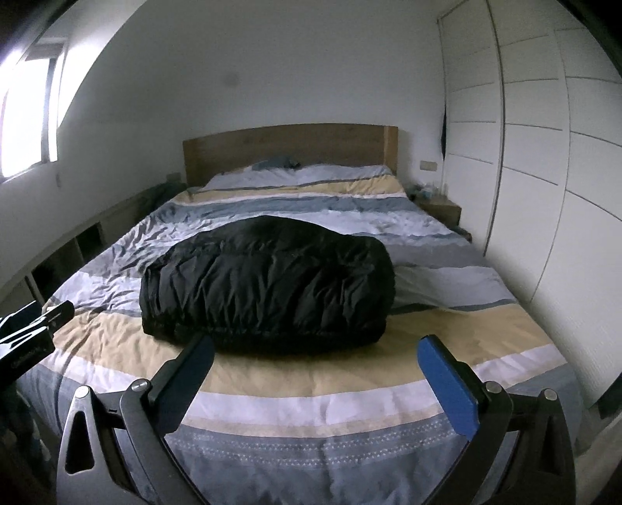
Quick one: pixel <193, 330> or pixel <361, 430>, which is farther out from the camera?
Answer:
Pixel <193, 330>.
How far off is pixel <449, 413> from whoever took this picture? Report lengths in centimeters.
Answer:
6.9 cm.
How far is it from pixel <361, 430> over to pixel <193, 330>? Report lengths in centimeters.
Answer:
31.6 cm.
